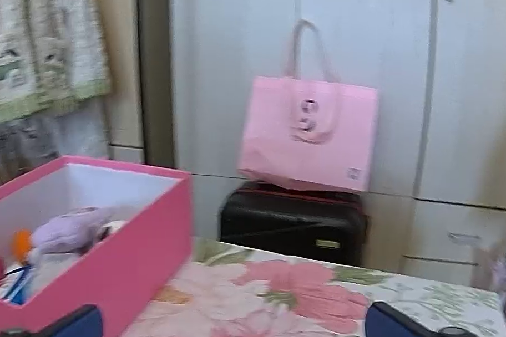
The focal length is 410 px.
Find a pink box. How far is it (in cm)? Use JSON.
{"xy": [122, 272], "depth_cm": 37.7}
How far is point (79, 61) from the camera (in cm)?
111.9
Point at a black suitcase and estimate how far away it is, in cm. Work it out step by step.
Location: (314, 225)
Endpoints: (221, 208), (366, 231)
Size in the image = √((366 − 221)² + (231 − 208)²) = 147 px
Actual size ≈ 35.4 cm
Depth = focal length × actual size ÷ size in the image = 410 × 35.4 ÷ 147 = 98.7 cm
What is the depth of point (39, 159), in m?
1.52
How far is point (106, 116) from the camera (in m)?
1.35
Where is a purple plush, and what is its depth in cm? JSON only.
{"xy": [67, 233], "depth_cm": 37.8}
